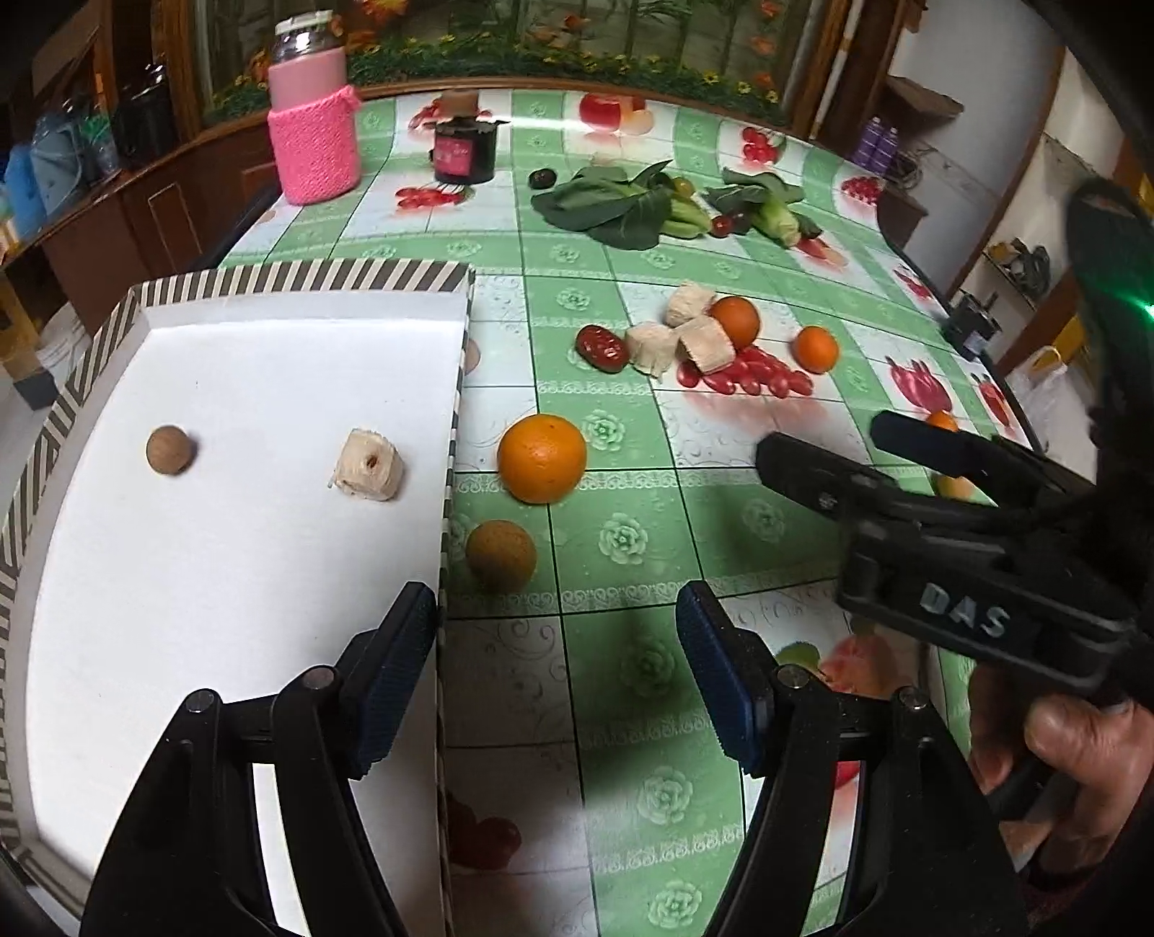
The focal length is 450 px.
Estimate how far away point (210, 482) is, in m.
0.151
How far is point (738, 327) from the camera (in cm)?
22.4
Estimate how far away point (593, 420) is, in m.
0.202
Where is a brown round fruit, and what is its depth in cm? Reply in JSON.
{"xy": [500, 555], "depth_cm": 14.4}
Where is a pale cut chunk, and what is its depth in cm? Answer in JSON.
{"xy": [370, 463], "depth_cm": 14.9}
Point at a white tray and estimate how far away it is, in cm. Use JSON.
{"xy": [303, 277], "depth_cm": 19.1}
